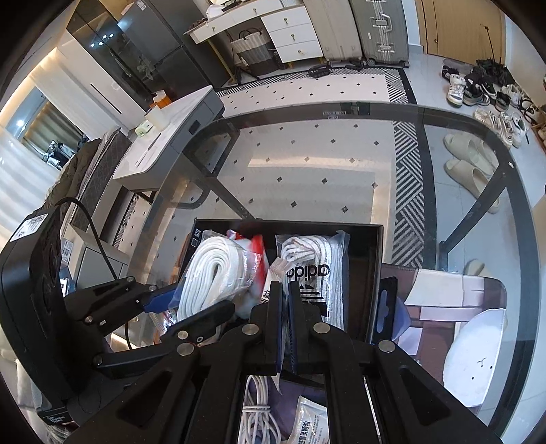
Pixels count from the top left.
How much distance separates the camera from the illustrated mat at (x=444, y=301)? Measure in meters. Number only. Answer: 0.154
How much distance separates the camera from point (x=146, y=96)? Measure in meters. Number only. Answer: 1.755
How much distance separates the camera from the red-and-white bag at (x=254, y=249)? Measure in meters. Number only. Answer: 0.167
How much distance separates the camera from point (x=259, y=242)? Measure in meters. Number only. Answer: 0.174
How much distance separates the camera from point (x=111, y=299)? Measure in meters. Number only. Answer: 0.122
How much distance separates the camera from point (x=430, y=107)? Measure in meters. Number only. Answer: 0.248
